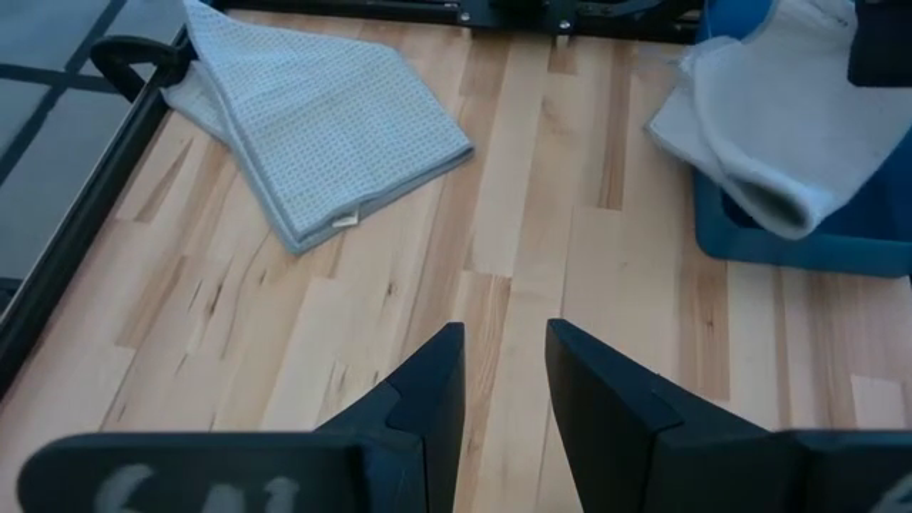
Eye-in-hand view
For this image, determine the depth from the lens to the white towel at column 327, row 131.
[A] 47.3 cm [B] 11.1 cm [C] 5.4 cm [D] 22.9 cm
A

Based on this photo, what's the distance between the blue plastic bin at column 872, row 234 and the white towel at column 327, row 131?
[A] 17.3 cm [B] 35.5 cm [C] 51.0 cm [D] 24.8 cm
C

